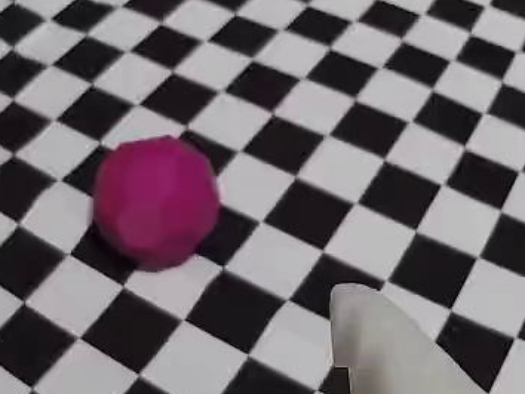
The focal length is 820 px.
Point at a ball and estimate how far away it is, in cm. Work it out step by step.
Pixel: (156, 200)
Opposite edges: (102, 158), (205, 237)
Apparent size = √((205 - 102)² + (237 - 158)²) = 130 px
Physical size ≈ 3.4 cm
Distance from the camera = focal length · physical size / apparent size = 820 · 3.4 / 130 = 21.4 cm
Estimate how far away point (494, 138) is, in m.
0.261
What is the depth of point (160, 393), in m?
0.198
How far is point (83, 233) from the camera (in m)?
0.233
